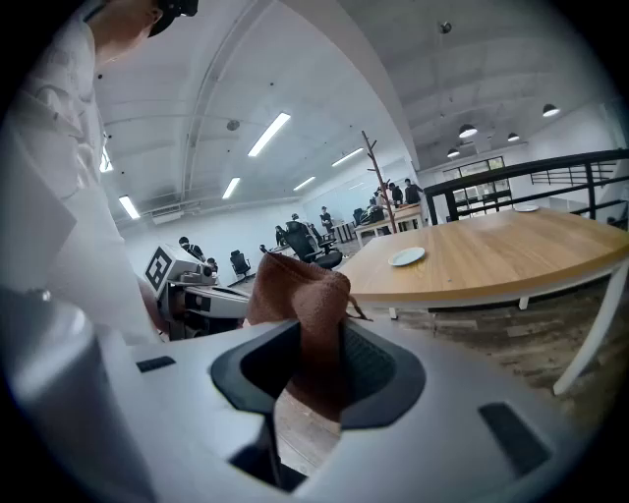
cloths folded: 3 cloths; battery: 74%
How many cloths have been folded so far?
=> 3 cloths
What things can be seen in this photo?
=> A gripper holding a brown cloth, a wooden-topped table with plates, office chairs, a black railing, ceiling lights and several people.
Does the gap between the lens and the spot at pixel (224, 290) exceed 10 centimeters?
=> Yes.
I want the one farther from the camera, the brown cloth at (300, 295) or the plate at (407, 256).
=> The plate.
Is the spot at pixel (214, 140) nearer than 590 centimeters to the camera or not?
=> Yes.
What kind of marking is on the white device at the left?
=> A black and white square marker
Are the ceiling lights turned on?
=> Yes
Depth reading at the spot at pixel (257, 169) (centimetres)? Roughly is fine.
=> 451 centimeters.
